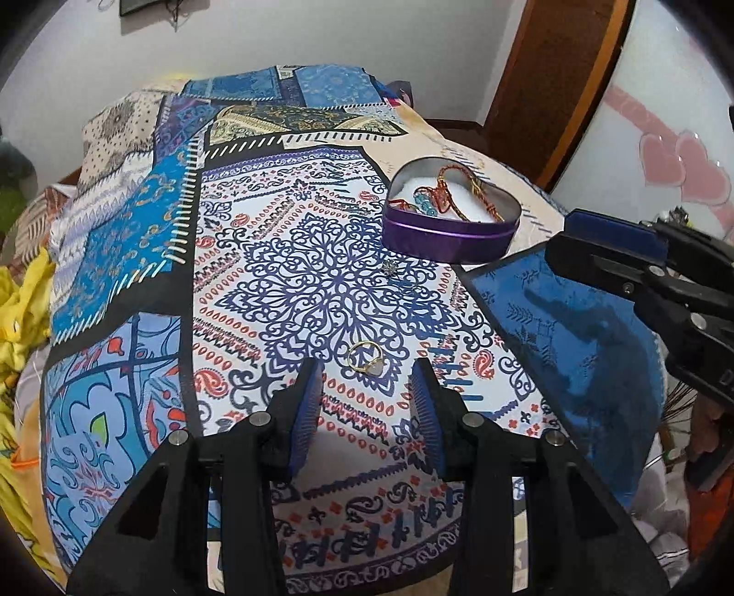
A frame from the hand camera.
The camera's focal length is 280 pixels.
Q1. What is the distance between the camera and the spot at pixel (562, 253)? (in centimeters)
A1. Around 9.2 centimeters.

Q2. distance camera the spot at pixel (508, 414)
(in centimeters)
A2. Around 12.1 centimeters.

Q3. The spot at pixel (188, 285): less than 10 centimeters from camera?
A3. Nope.

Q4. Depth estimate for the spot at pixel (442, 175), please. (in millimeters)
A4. Around 203 millimeters.

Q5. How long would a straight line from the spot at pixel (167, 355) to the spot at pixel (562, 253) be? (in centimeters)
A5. Around 17.6 centimeters.

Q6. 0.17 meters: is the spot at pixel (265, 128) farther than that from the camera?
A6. Yep.

